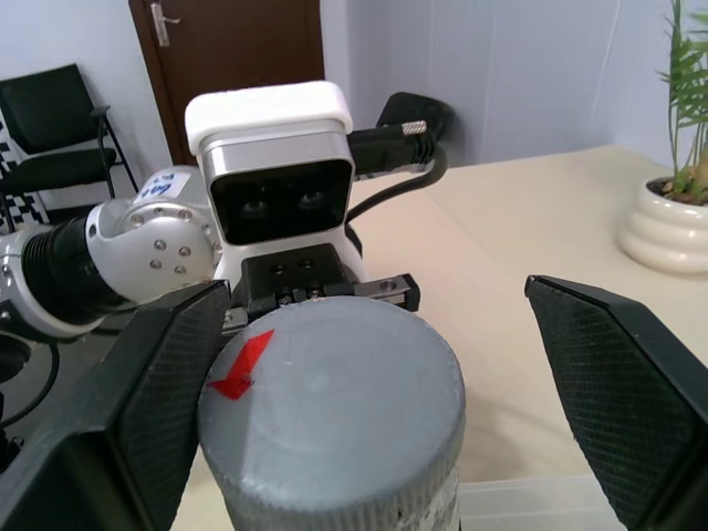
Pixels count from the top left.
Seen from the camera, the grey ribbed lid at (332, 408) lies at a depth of 7 cm.
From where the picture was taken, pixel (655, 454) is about 6 cm away.
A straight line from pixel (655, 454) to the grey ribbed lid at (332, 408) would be 5 cm long.
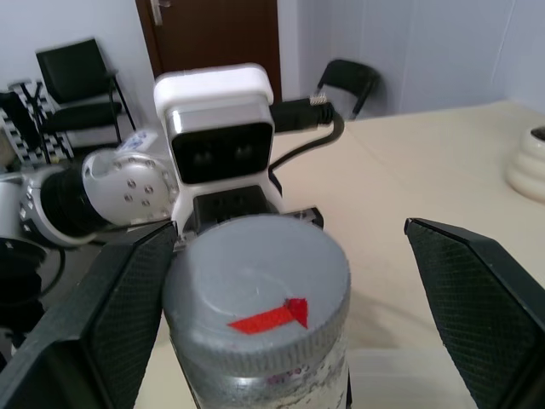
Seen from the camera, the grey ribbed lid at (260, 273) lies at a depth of 8 cm.
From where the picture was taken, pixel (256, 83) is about 13 cm away.
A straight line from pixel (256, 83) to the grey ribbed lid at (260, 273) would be 8 cm long.
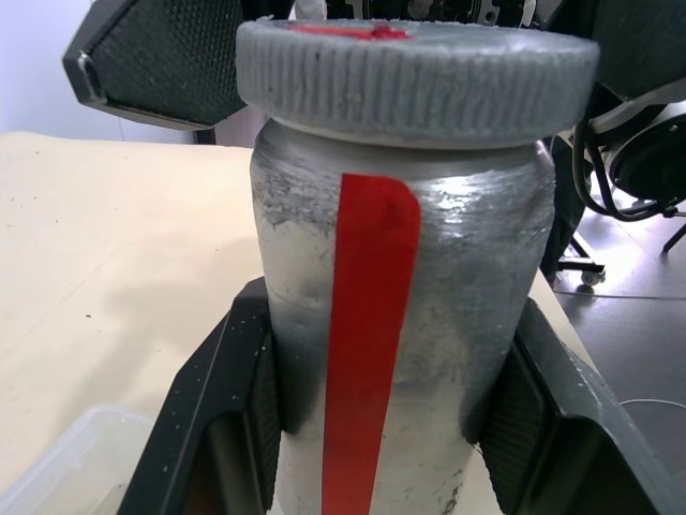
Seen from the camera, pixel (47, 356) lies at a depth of 28 cm.
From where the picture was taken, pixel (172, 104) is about 7 cm away.
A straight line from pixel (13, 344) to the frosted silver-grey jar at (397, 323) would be 33 cm long.
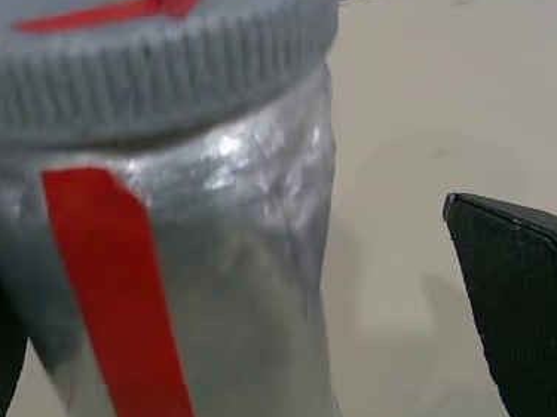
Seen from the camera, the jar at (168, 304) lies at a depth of 6 cm.
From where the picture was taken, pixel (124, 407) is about 7 cm away.
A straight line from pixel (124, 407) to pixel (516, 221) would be 6 cm long.
